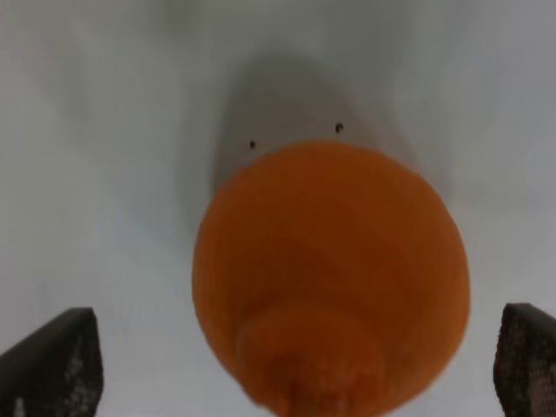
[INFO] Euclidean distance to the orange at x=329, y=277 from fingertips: 19 mm
